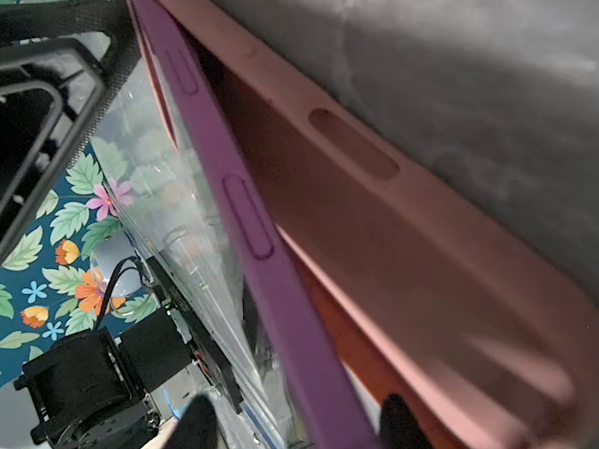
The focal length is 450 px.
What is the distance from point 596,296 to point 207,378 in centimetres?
47.2

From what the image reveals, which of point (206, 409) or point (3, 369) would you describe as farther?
point (3, 369)

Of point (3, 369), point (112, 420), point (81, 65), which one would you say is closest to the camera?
point (81, 65)

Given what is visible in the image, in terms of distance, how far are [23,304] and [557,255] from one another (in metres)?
0.80

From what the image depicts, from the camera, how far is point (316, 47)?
0.09 m

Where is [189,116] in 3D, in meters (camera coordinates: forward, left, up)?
(0.090, 0.022, 0.021)

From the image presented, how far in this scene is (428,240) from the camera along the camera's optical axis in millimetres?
71

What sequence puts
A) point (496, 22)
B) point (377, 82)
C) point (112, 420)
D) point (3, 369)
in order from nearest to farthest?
point (496, 22) < point (377, 82) < point (112, 420) < point (3, 369)

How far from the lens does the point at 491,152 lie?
0.07m

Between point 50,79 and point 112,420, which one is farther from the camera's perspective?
point 112,420

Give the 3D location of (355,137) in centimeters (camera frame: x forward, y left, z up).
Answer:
(8.2, -1.1, 1.5)

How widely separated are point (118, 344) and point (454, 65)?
0.46m

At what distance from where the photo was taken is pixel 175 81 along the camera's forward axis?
0.316 ft

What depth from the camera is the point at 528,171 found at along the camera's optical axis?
0.207ft

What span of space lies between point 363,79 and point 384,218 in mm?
24

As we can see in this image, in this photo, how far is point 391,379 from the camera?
98 mm

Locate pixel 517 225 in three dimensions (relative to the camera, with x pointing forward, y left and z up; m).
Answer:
(0.070, -0.033, 0.000)

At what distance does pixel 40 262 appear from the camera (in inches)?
27.49

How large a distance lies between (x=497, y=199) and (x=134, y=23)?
11.5 cm

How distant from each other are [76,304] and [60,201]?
172 millimetres

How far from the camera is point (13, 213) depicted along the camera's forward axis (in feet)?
0.47

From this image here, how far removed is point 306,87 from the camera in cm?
8.9
